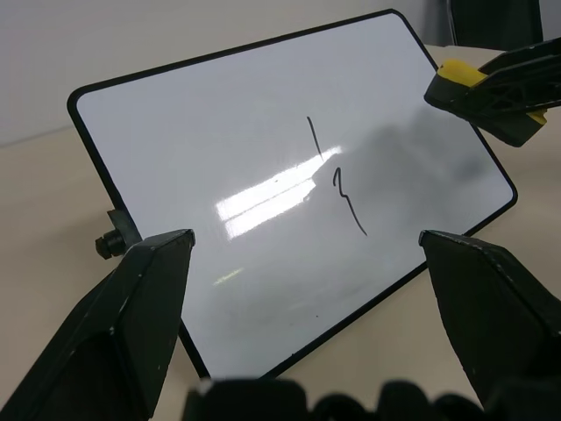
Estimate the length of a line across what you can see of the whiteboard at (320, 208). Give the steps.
Real span ~ 19.7 cm
Edges: (240, 47), (369, 307)
Span in pixels = sqrt((369 - 240)**2 + (307 - 47)**2) = 290 px
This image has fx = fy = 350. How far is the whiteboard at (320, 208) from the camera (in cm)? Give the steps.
Depth = focal length * real span / span in pixels = 350 * 19.7 / 290 = 23.8 cm
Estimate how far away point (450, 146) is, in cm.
28.7
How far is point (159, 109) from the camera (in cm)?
21.1
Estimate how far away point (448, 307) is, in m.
0.089
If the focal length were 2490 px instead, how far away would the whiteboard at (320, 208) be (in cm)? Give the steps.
Depth = focal length * real span / span in pixels = 2490 * 19.7 / 290 = 169.1 cm
